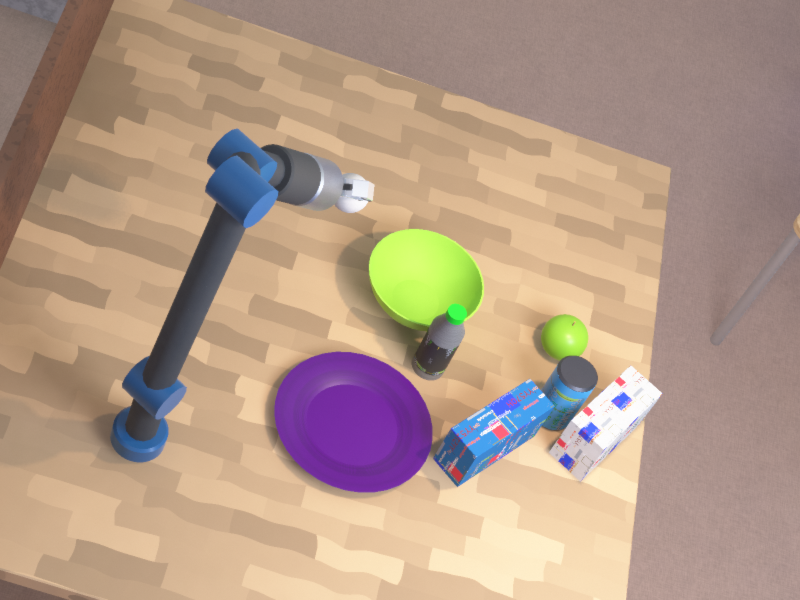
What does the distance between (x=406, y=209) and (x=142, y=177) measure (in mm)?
441

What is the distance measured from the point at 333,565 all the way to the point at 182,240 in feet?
1.93

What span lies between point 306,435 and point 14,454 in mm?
425

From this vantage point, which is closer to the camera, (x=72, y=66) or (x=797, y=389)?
(x=72, y=66)

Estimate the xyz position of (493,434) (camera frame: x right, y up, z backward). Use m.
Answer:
(0.138, -0.198, -2.538)

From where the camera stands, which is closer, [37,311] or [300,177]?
[300,177]

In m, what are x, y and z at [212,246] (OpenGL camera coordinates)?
(-0.232, 0.066, -2.128)

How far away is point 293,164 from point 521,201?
2.639 ft

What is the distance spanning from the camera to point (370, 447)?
256.9 centimetres

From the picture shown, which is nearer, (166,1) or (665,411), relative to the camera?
(166,1)

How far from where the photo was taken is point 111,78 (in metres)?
2.85

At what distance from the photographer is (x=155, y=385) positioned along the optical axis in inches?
91.36

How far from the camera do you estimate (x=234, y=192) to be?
2059 millimetres

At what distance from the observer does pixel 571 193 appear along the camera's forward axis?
2998mm

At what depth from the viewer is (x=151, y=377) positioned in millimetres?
2314

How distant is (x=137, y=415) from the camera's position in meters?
2.38

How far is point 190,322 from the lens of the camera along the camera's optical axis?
87.71 inches
